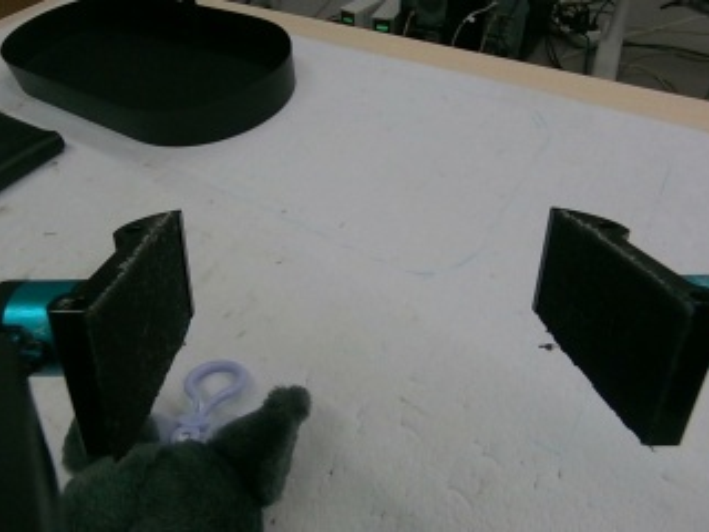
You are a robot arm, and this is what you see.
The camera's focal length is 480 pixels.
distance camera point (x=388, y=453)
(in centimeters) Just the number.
19.2
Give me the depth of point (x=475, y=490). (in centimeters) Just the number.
18.2
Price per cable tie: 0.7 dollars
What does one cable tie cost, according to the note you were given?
0.7 dollars
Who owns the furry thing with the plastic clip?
I can't tell from the photo
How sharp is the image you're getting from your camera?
It's a little soft and grainy, but the main objects are still clear.
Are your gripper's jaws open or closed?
Open
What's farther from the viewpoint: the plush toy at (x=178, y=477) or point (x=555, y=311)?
plush toy at (x=178, y=477)
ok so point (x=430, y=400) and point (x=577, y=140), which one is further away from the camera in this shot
point (x=577, y=140)
